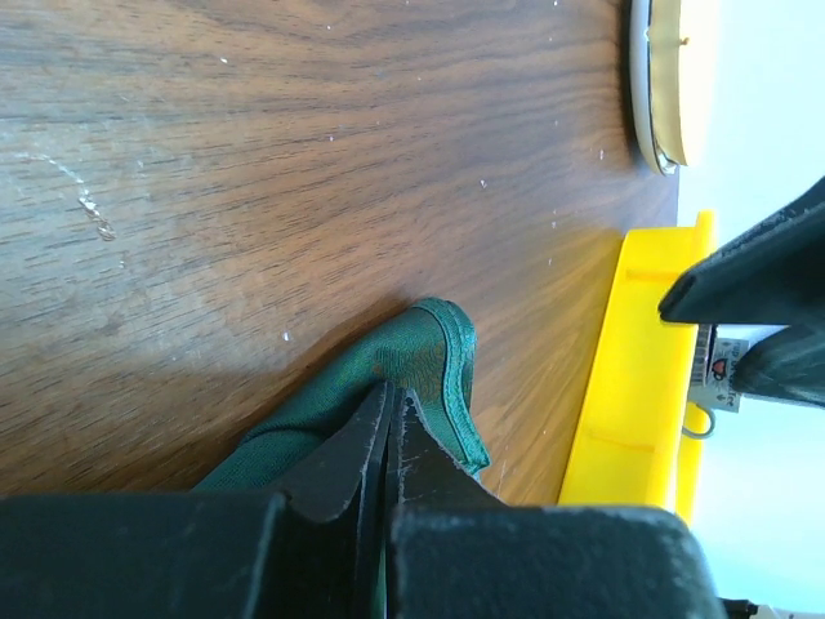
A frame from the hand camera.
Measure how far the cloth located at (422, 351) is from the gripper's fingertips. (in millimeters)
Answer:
16
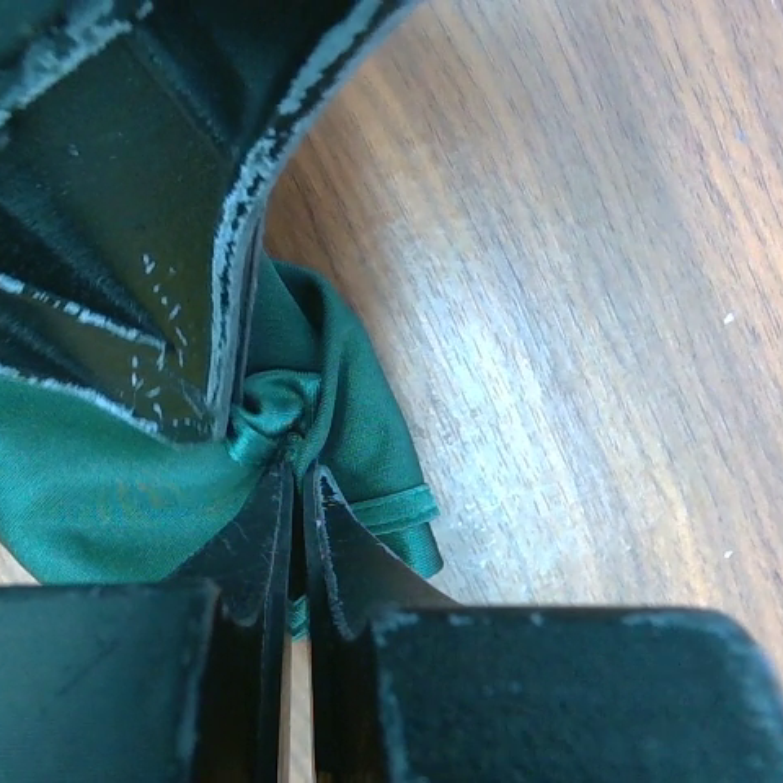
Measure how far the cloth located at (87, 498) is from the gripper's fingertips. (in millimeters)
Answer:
51
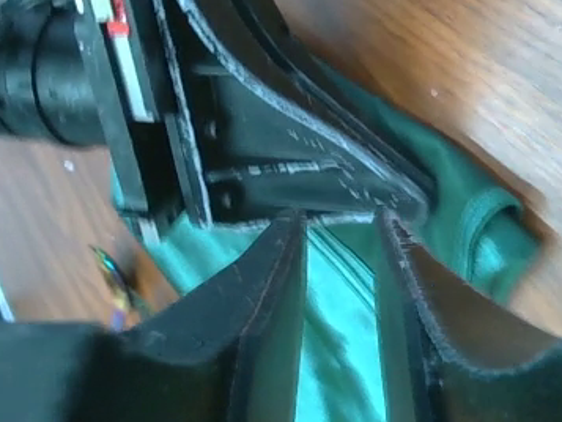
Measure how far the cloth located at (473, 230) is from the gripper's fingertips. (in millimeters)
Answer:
73
